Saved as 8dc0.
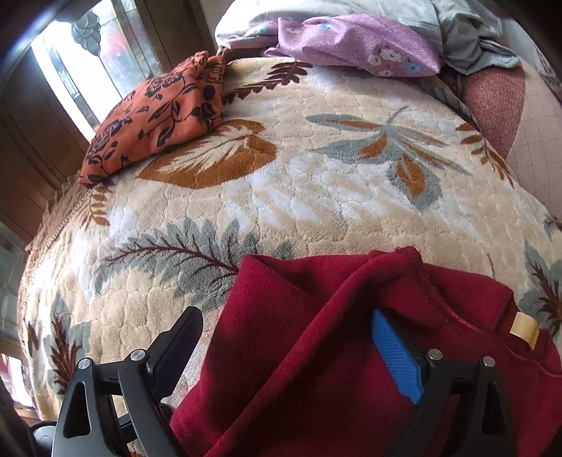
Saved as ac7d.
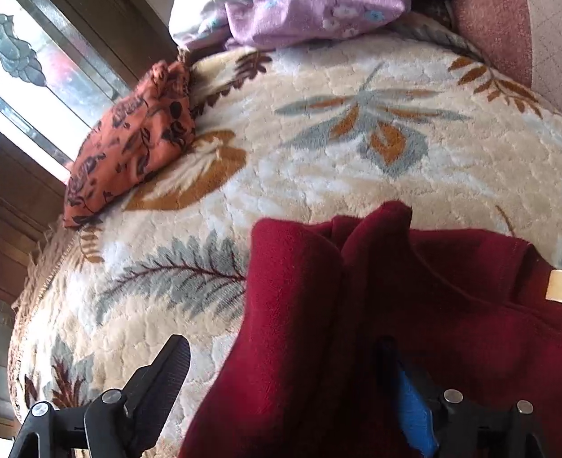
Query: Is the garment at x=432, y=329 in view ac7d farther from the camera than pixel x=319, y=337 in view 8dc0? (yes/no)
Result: yes
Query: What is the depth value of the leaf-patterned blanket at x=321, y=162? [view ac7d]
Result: around 21.3 centimeters
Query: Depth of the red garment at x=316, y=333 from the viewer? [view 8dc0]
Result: around 9.1 centimeters
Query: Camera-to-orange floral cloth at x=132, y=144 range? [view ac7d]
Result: around 29.3 centimeters
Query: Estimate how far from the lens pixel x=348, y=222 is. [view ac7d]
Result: around 14.8 centimeters
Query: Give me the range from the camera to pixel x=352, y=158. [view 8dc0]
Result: around 17.3 centimeters
